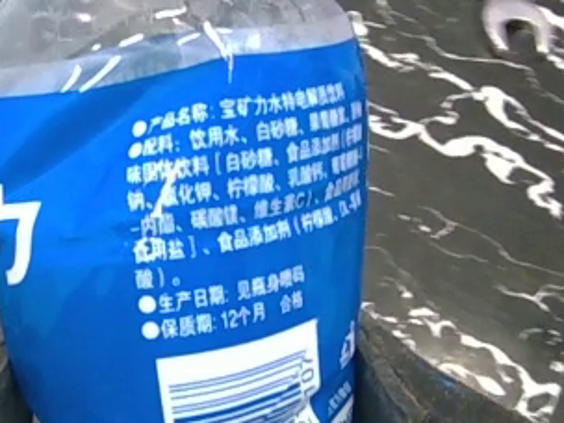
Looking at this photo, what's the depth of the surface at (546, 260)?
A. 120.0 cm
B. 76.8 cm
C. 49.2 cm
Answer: C. 49.2 cm
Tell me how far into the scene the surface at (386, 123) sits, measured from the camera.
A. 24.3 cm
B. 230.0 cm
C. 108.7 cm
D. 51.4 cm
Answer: D. 51.4 cm
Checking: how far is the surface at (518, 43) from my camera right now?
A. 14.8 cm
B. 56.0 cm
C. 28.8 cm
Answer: B. 56.0 cm
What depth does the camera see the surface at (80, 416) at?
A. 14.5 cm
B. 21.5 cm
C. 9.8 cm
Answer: C. 9.8 cm
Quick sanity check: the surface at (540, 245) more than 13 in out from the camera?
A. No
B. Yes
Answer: B. Yes
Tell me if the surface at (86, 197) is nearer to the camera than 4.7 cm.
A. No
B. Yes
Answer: A. No
